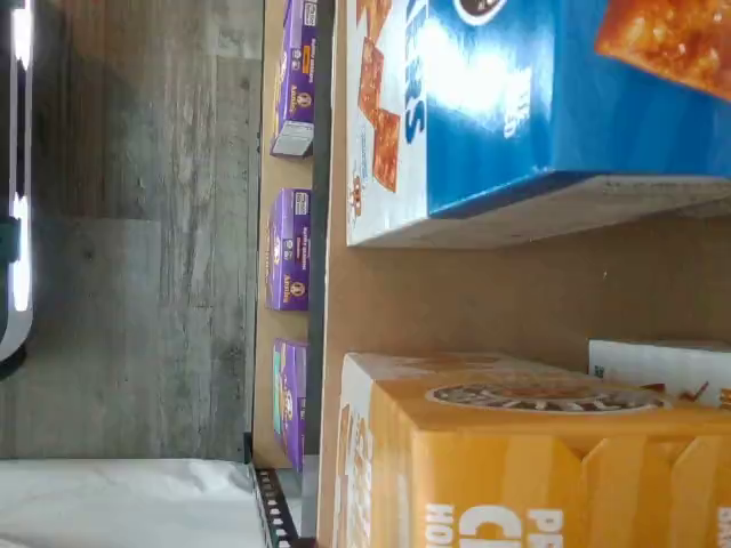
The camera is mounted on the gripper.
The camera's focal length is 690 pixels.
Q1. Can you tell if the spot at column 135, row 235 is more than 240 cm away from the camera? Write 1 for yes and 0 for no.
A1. 0

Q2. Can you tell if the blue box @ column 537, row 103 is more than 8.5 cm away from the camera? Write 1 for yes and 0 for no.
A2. 1

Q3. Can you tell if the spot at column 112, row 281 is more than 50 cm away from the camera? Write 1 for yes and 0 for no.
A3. 1

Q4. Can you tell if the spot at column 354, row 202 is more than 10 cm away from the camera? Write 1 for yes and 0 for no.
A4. 1

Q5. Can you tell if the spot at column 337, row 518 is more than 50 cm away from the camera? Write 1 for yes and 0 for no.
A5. 0

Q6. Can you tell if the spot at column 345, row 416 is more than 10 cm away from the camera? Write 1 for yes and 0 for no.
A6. 1

